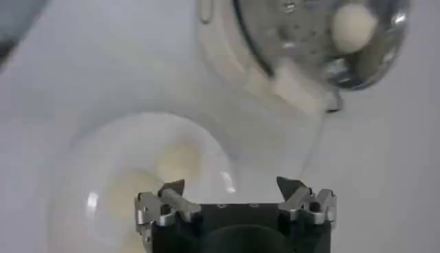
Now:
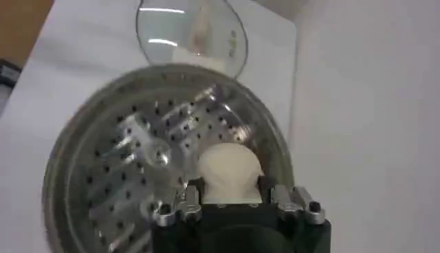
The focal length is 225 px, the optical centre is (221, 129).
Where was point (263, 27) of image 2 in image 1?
out of view
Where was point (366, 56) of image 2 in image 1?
out of view
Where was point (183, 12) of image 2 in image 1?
out of view
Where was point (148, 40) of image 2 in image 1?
out of view
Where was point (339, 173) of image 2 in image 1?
[392, 87]
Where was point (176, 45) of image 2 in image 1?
out of view
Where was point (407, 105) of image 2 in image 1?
out of view
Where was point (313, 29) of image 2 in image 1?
out of view
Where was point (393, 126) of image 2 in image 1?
out of view
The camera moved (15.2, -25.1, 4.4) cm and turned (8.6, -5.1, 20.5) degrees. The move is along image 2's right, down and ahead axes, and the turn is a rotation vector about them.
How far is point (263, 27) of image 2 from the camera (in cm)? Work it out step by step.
In image 1: out of view, so can't triangulate
Depth ≈ 65.8 cm
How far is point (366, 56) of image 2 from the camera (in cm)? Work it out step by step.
In image 1: out of view, so can't triangulate
Depth ≈ 46.6 cm
